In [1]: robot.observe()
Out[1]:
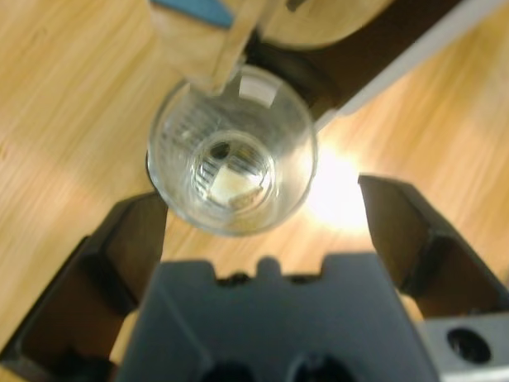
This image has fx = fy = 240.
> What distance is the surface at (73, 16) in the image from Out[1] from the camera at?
202 mm
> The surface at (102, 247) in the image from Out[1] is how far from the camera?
72 mm
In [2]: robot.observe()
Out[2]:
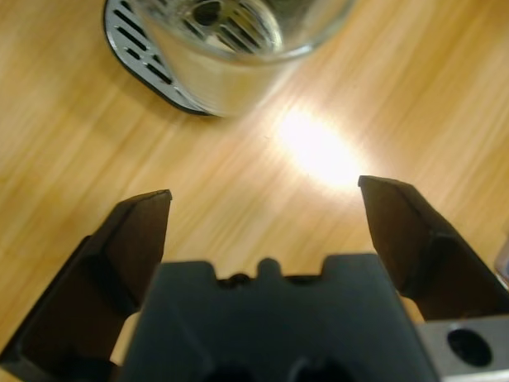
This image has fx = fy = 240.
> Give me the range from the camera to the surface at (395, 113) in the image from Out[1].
240 mm
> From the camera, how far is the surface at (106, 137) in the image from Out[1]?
200 mm
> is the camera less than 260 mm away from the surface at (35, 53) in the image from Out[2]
yes
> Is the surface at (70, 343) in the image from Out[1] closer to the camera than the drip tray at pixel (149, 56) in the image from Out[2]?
yes
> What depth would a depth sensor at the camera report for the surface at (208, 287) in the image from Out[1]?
51 mm
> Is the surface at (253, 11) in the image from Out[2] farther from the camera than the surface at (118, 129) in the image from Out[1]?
no
